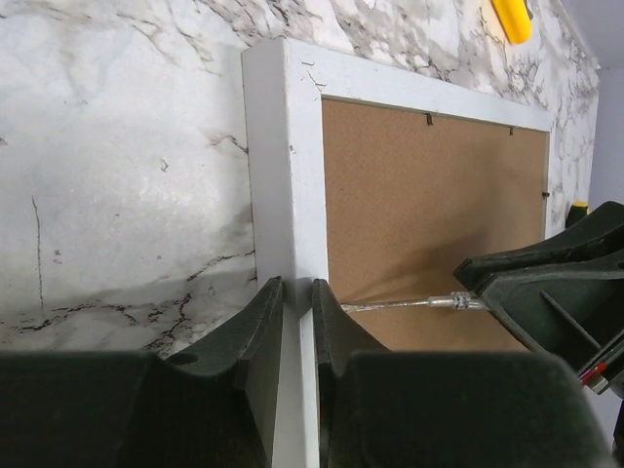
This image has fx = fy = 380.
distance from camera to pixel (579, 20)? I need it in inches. About 18.9 in
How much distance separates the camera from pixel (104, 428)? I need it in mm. About 30 mm
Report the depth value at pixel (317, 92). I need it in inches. About 5.7 in
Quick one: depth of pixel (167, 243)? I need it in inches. About 5.3 in
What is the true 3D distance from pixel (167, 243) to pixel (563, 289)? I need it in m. About 0.190 m
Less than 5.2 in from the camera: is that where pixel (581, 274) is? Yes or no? No
